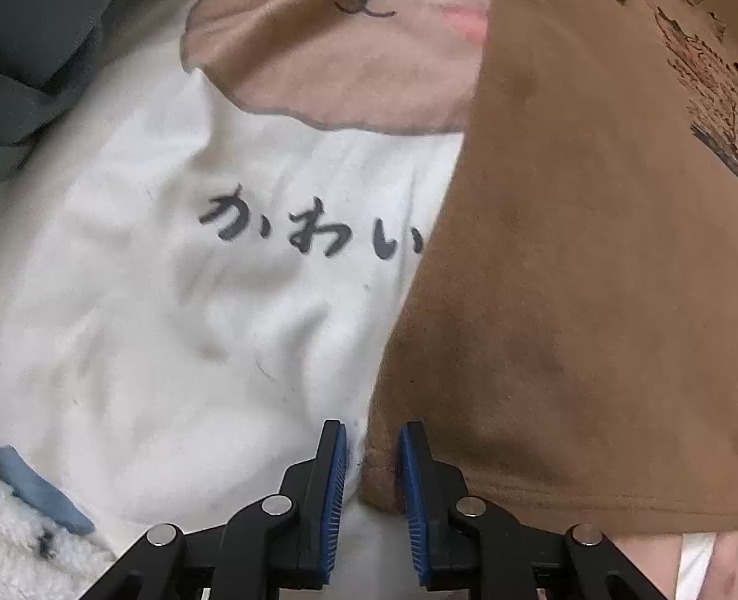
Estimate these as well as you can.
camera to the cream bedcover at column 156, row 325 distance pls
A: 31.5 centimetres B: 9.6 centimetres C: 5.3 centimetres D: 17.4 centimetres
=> B
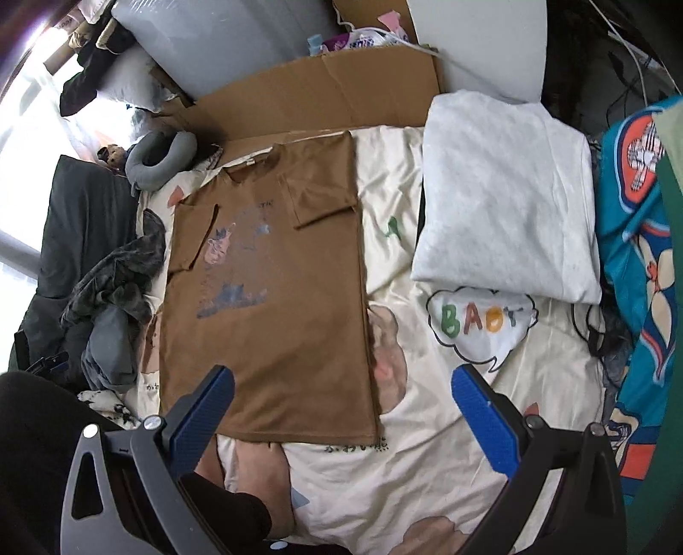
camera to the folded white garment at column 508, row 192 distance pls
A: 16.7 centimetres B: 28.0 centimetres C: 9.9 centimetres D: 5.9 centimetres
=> B
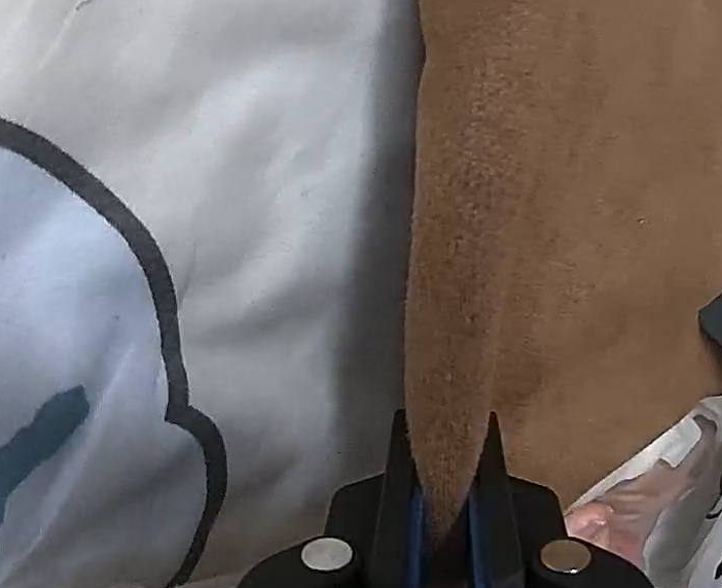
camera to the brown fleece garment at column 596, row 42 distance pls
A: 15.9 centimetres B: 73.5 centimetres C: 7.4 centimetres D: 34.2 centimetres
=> A
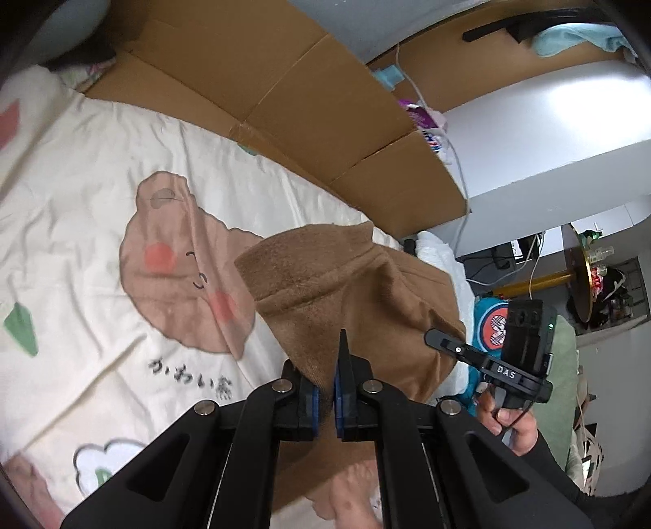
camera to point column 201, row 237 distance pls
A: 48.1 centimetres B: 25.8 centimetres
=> B
